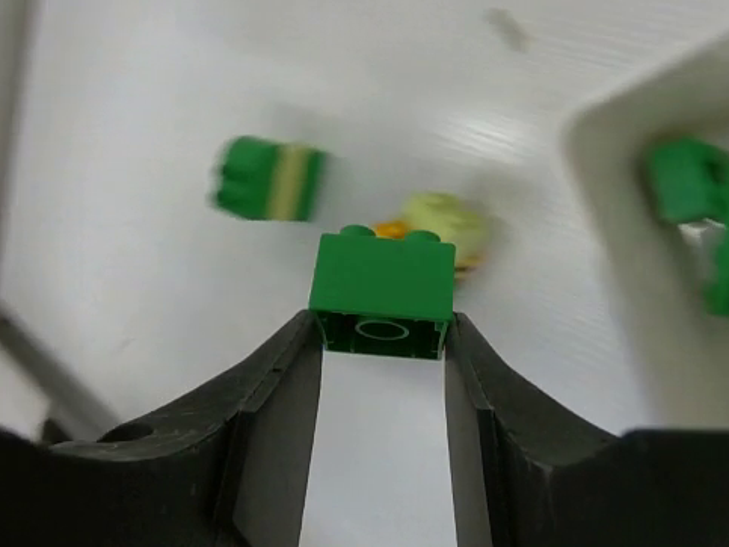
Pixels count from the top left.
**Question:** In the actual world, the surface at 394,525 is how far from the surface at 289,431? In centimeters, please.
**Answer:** 28.5 cm.

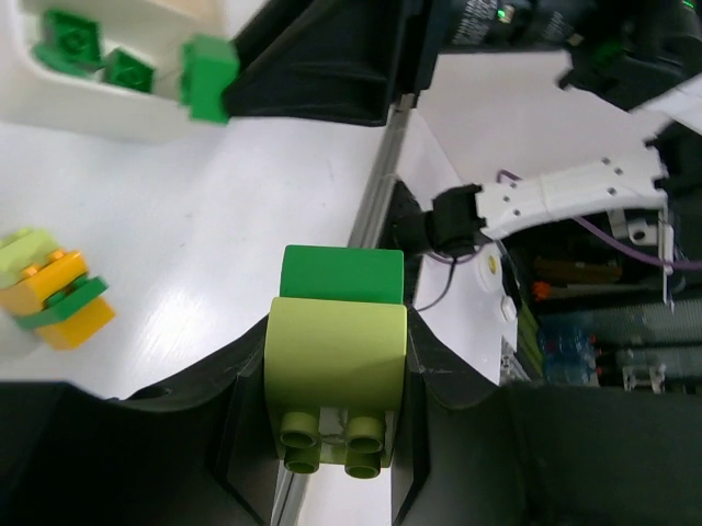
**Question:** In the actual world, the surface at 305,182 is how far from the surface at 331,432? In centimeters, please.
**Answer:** 44.0 cm.

